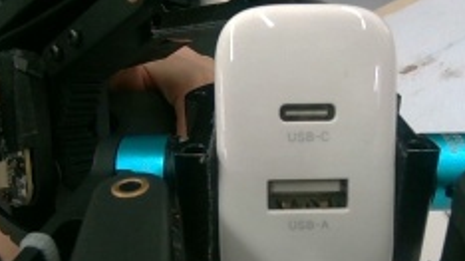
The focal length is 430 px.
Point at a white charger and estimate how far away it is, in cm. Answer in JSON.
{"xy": [305, 56], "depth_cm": 8.2}
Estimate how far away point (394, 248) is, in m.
0.094
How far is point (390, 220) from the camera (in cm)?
8.8
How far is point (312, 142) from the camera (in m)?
0.085
